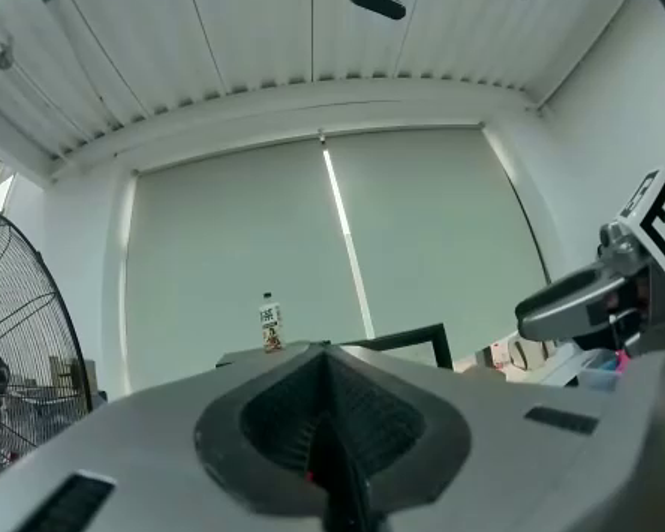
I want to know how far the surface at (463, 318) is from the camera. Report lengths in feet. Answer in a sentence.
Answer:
It's 6.2 ft away.
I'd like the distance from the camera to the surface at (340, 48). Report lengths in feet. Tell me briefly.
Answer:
Depth: 4.8 ft.
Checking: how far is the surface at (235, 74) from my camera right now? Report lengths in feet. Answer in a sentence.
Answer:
The surface at (235, 74) sits about 4.9 ft away.
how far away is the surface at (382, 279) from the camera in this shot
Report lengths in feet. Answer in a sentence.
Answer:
The camera is 6.3 ft from the surface at (382, 279).
